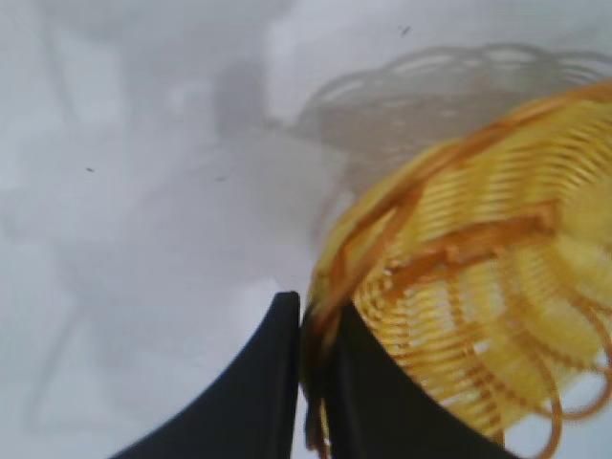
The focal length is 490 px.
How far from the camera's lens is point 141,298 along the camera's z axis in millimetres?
212

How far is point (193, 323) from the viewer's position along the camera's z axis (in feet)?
0.723

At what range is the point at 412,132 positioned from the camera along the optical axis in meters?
0.199

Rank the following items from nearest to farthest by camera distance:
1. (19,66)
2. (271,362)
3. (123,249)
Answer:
(271,362) → (19,66) → (123,249)

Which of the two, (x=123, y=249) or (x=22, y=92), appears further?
(x=123, y=249)

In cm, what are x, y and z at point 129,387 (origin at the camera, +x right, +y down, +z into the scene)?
(-8.4, 7.9, 22.8)

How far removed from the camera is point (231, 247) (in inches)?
8.22

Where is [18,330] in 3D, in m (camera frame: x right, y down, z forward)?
(-0.124, 0.048, 0.210)

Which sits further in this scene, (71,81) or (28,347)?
(28,347)

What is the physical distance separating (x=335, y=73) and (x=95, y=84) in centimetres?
8.7

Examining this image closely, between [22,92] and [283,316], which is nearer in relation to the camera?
[283,316]

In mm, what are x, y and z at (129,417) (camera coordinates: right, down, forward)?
(-86, 95, 234)

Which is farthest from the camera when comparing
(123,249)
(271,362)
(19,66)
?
(123,249)

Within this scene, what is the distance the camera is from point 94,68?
0.176 metres

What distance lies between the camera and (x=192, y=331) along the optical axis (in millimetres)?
222

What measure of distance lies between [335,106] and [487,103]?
0.201 feet

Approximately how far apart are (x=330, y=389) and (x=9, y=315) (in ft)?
0.598

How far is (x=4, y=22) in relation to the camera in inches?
6.57

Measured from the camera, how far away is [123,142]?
0.187 meters

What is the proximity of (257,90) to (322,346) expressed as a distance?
11.7 cm

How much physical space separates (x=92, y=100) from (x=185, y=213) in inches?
2.12

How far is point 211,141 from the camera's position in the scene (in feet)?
0.626

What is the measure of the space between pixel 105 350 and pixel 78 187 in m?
0.076
